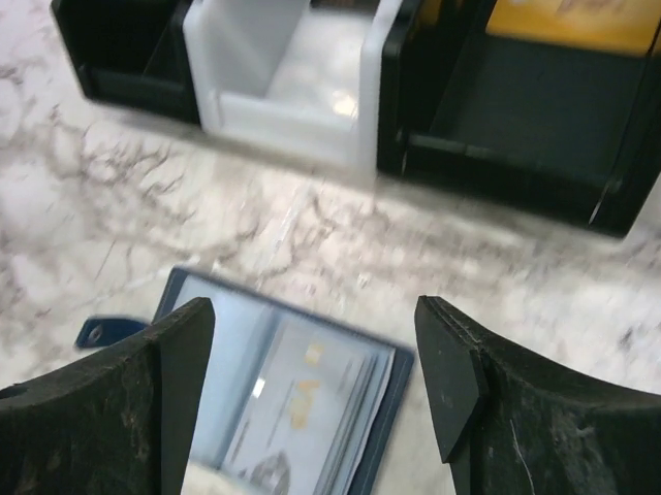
[request] Hey, which is nearer the camera, the spot at (388, 245) or the spot at (572, 392)?
[reply] The spot at (572, 392) is closer to the camera.
[request] Figure out whether the spot at (50, 110) or the spot at (577, 331) is nearer the camera.
[reply] The spot at (577, 331) is the nearer one.
[request] Is the spot at (92, 323) at a shallower depth than the spot at (97, 246)? Write 1 for yes and 0 for no.
[reply] 1
[request] How far apart are the spot at (50, 110) and the spot at (388, 245) in real space, point to point?
[reply] ~0.338 m
[request] Along the viewing direction, how far away is the spot at (254, 106)?
[reply] Maybe 0.261 m.
